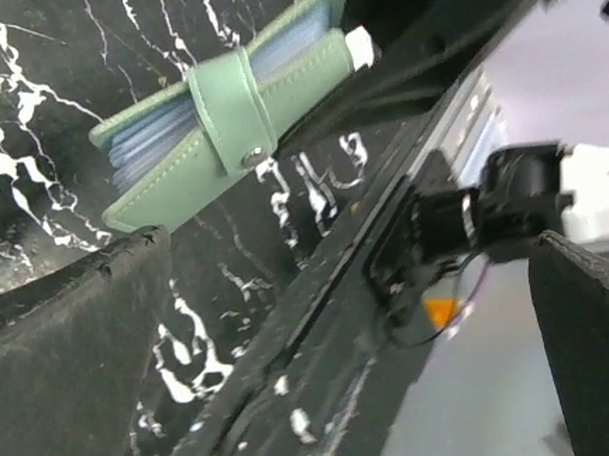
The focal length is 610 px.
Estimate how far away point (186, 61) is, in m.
0.39
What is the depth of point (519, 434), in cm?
67.1
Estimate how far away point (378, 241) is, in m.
0.53
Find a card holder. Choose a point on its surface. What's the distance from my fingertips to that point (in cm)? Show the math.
Where the fingertips would meet: pixel (347, 240), depth ≈ 14.9 cm
Card holder: pixel (186, 141), depth ≈ 20.6 cm
Ahead = object depth - fingertip depth = 20.6 - 14.9 = 5.7 cm
Right of the fingertips ≈ -5.5 cm
Down from the fingertips ≈ -2.7 cm
Distance = sqrt(ahead^2 + right^2 + down^2) = sqrt(5.7^2 + (-5.5)^2 + (-2.7)^2) = 8.4 cm
